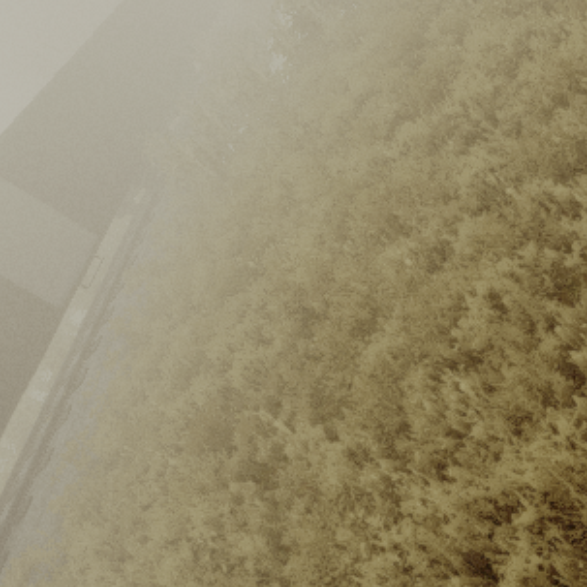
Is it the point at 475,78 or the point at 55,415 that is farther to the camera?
the point at 55,415

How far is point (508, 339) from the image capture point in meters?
4.43

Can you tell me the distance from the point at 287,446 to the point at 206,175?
423 inches

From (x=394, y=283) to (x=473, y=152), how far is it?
63.1 inches

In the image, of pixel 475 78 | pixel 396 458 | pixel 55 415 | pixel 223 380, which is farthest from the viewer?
pixel 55 415

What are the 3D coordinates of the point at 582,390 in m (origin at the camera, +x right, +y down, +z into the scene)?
(1.77, 0.57, 4.15)

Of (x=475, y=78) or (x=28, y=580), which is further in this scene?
(x=28, y=580)

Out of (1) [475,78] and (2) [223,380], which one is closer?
(1) [475,78]

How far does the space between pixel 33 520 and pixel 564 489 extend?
10.6m

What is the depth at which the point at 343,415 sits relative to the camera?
20.7 ft

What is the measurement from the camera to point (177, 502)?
7221 mm

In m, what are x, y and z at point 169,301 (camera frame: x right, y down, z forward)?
(-2.62, 0.10, 12.77)

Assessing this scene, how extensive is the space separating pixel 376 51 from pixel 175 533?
810 cm

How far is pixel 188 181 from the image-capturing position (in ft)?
56.0

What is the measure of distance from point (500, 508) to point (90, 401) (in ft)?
34.8

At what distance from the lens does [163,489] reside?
861 cm

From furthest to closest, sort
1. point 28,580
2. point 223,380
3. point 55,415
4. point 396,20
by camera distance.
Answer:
point 55,415 > point 28,580 > point 396,20 > point 223,380

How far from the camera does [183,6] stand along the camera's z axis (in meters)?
26.9

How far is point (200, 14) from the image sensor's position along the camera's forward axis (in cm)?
2763

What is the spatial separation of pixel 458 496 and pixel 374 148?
5091mm

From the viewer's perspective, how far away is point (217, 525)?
6.69m

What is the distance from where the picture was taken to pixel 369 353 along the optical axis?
5659 mm

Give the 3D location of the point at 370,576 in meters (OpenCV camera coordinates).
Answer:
(0.47, 1.78, 4.27)
